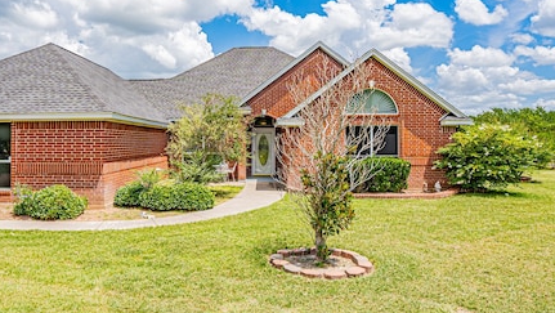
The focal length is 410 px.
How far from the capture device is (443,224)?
10.5m

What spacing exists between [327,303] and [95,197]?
27.2 feet

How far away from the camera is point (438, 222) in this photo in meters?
10.8

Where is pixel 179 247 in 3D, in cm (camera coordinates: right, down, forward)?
(-185, 171, 772)

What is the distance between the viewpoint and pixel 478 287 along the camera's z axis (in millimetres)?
6153

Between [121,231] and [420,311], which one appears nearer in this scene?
[420,311]

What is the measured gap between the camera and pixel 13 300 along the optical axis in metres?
5.02

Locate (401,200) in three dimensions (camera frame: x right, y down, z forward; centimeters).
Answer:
(405, 143, 1436)

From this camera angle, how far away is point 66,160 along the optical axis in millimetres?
11233

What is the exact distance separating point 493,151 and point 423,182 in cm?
258

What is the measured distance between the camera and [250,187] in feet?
57.7

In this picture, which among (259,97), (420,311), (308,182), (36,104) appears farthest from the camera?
(259,97)

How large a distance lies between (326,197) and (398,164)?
9.38 meters

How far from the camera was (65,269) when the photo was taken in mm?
6292

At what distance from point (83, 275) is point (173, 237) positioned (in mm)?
2556

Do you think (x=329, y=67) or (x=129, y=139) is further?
(x=329, y=67)

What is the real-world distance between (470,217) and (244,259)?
7.04 meters

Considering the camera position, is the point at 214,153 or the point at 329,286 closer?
the point at 329,286

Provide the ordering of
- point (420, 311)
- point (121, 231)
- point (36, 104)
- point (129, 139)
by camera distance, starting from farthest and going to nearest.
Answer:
point (129, 139)
point (36, 104)
point (121, 231)
point (420, 311)

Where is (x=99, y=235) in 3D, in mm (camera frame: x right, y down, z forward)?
(-3809, 1680, 8617)

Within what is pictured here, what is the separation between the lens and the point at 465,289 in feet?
19.9

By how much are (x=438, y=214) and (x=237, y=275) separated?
24.1 feet

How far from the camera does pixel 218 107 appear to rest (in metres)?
14.6
